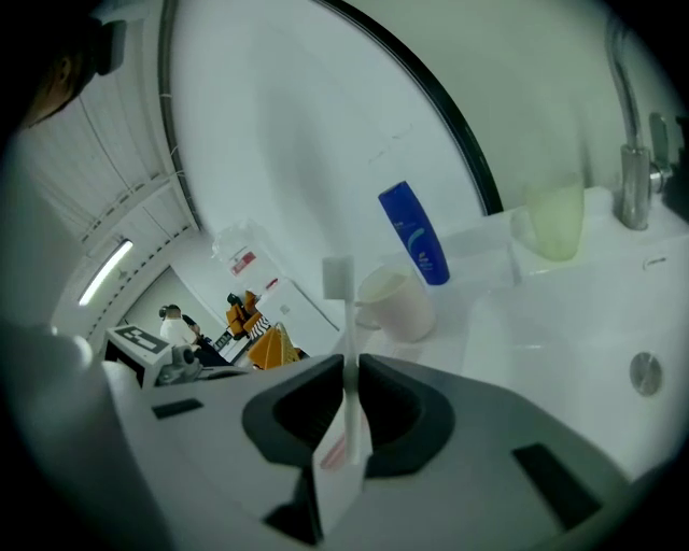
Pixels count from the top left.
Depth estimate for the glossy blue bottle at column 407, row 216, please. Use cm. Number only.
21.7
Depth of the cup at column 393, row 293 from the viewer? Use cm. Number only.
17.6
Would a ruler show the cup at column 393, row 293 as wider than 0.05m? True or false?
true
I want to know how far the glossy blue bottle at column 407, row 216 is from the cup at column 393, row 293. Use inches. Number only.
4.5
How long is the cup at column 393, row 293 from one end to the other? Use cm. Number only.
11.7
